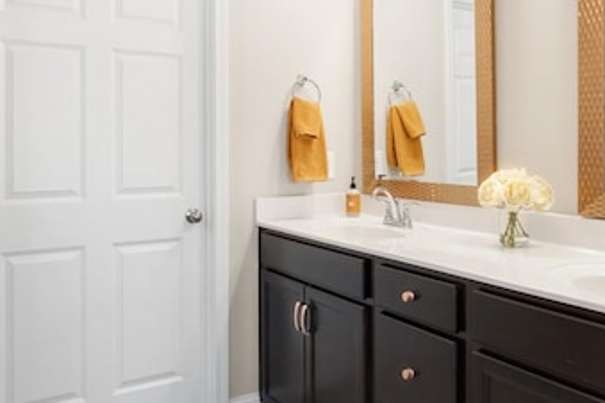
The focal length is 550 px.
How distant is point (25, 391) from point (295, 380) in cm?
101

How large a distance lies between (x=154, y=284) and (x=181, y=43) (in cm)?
101

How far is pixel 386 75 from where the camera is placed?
2511 mm

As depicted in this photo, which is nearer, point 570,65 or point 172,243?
point 570,65

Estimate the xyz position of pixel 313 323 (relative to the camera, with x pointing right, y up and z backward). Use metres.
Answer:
(0.04, -0.45, -2.11)

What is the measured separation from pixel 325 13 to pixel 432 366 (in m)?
1.69

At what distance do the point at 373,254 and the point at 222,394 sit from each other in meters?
1.06

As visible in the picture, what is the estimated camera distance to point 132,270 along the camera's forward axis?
7.40 feet

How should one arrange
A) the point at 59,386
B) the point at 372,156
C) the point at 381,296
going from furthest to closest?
the point at 372,156 > the point at 59,386 > the point at 381,296

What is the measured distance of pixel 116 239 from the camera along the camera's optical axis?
220 cm

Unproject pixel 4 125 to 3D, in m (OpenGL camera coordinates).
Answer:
(-1.08, 0.28, -1.95)

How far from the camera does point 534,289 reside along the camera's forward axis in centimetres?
132

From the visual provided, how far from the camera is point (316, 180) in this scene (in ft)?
8.24

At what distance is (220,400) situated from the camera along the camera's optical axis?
2.42 metres

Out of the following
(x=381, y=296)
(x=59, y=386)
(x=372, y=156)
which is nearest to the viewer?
(x=381, y=296)

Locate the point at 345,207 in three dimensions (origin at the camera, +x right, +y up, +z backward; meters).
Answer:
(0.20, -0.02, -2.69)

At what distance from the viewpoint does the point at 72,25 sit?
2.03 meters

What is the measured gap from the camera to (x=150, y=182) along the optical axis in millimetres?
2258

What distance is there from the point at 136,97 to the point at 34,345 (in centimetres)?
101

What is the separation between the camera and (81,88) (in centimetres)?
207

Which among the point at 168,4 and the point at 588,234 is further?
the point at 168,4

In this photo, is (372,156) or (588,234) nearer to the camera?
(588,234)

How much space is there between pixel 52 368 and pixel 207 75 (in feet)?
4.25
